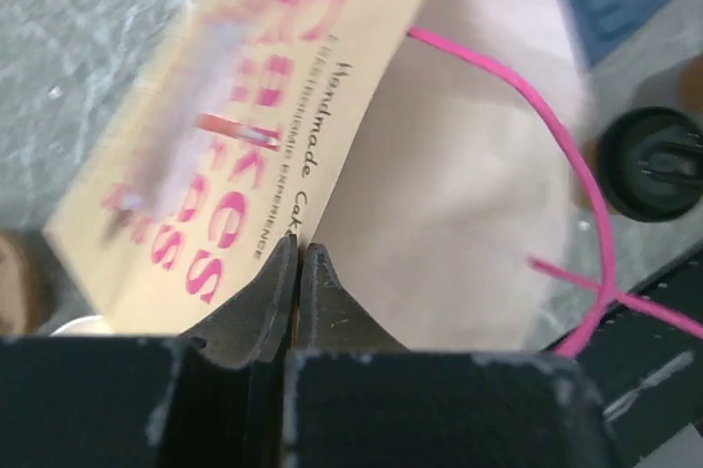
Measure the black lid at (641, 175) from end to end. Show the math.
True size ≈ 8.6 cm
Edges: (612, 205), (693, 124)
Apparent size = sqrt((693 - 612)^2 + (205 - 124)^2) = 115 px
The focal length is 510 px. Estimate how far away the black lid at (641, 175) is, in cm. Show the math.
Distance = focal length * true size / apparent size = 510 * 8.6 / 115 = 38.1 cm
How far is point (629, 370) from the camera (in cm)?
45.3
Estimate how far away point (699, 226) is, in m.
0.472
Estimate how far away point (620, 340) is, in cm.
45.6
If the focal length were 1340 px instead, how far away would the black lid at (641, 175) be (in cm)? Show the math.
Distance = focal length * true size / apparent size = 1340 * 8.6 / 115 = 100.2 cm
